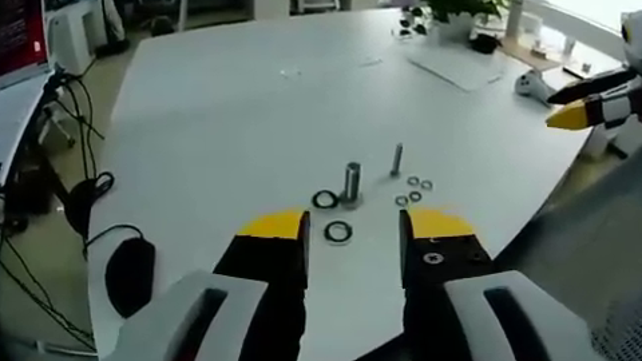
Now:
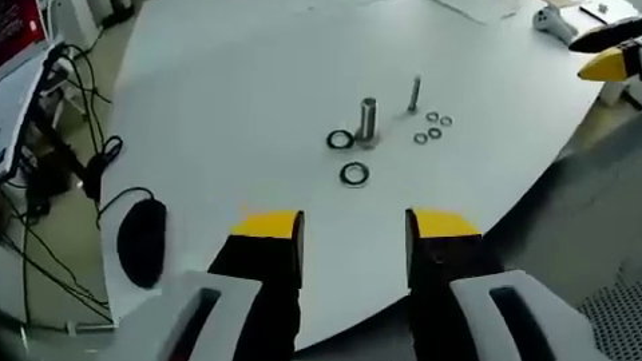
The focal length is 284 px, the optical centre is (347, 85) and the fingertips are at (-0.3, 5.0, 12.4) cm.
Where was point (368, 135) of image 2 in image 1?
[352, 197]
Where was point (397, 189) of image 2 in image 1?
[380, 245]
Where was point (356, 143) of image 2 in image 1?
[340, 204]
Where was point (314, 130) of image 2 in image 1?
[300, 188]
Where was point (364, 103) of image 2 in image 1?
[348, 167]
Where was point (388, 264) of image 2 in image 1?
[376, 307]
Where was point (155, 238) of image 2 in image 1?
[144, 276]
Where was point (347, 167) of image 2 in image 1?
[331, 225]
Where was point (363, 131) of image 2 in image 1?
[347, 193]
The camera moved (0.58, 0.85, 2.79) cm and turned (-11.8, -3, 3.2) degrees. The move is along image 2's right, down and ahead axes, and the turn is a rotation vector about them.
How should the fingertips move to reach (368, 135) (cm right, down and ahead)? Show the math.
In image 1: (352, 197)
Lens distortion: small
Without the rotation = (352, 197) rotated by (11.8, 3, -3.2) degrees = (371, 133)
Disparity in x = 371 - 368 = 3 px, too small to triangulate
Depth by eye ~ 36.1 cm
Right of the camera = (x - centre x) * depth / focal length = (368 - 347) * 36.1 / 284 = 2.7 cm
Down from the camera = (y - centre y) * depth / focal length = (135 - 85) * 36.1 / 284 = 6.4 cm
From the fingertips = (right, down, depth) - fingertips = (2.7, 6.4, 36.1) - (-0.3, 5.0, 12.4) = (3.0, 1.4, 23.7) cm
Between the fingers? no
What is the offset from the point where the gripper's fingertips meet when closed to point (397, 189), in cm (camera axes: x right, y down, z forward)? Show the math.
In image 1: (380, 245)
Lens distortion: too large to triangulate
Depth by eye ~ 31.4 cm
Right of the camera ~ 6.0 cm
Down from the camera ~ 12.2 cm
From the fingertips = (right, down, depth) - fingertips = (6.0, 12.2, 31.4) - (-0.3, 5.0, 12.4) = (6.3, 7.2, 19.0) cm
Between the fingers? no
